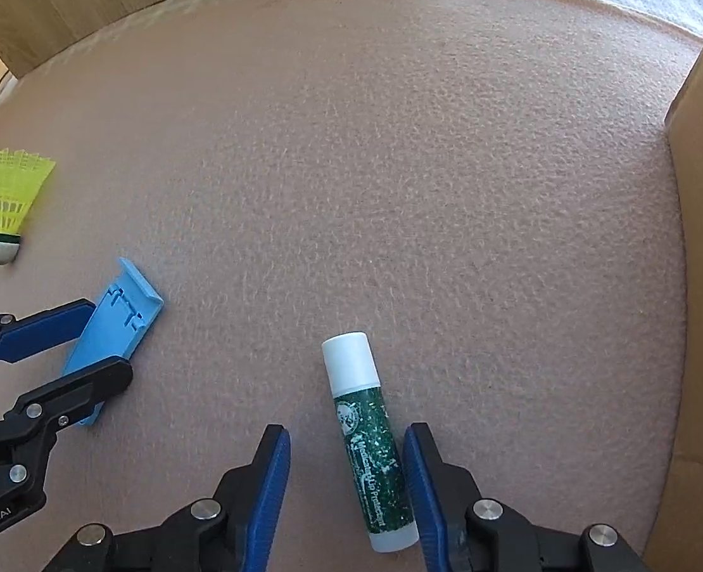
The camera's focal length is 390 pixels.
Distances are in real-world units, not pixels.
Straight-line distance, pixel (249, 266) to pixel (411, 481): 10 cm.
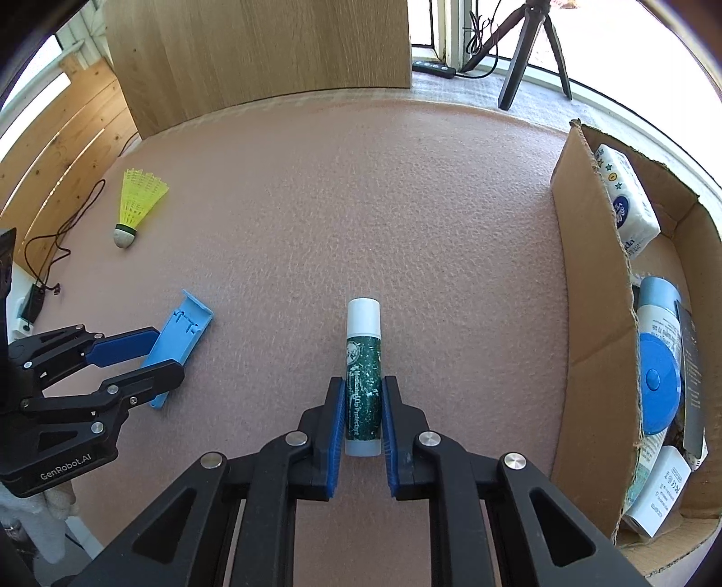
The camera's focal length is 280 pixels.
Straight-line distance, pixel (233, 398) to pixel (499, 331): 15 cm.
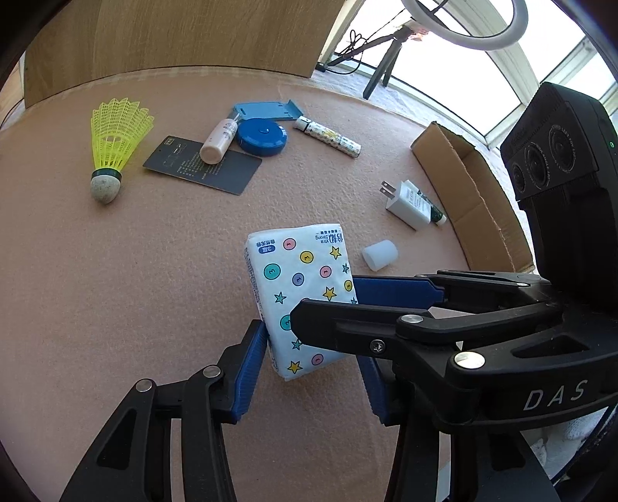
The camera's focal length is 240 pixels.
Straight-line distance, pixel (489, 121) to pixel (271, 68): 97 cm.
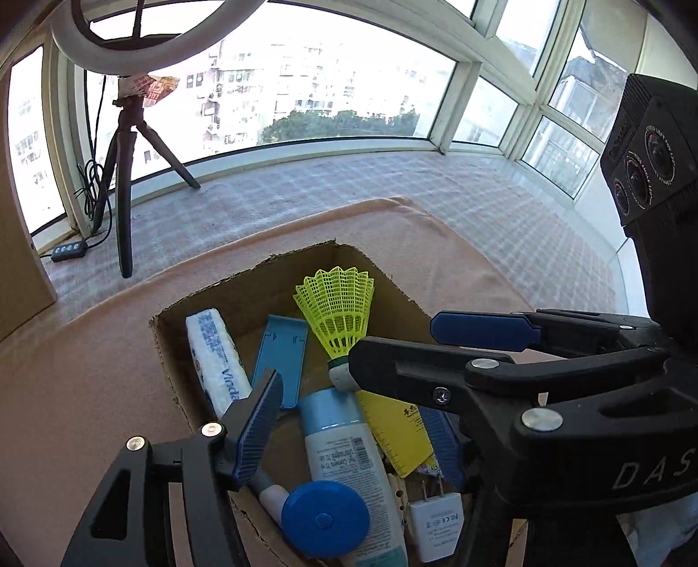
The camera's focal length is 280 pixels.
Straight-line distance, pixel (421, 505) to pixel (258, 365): 16 cm.
